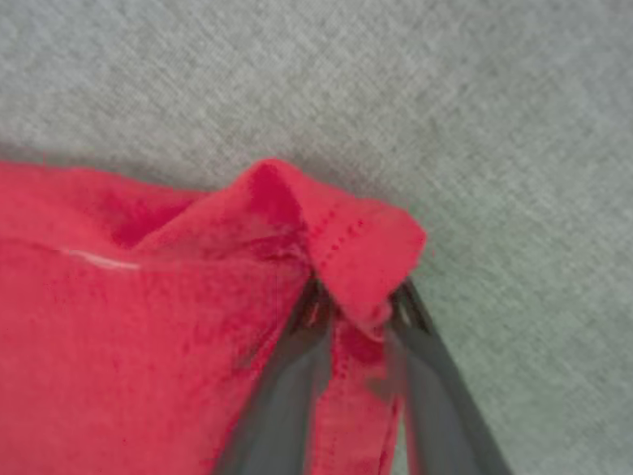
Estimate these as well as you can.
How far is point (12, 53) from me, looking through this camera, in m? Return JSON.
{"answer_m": 0.086}
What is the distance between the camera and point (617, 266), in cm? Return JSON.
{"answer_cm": 8.9}
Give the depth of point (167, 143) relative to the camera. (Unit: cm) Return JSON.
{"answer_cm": 8.8}
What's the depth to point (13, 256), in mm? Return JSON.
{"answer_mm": 92}
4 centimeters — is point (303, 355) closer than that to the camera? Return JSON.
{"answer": false}
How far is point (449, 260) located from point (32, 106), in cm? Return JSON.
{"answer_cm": 9.7}
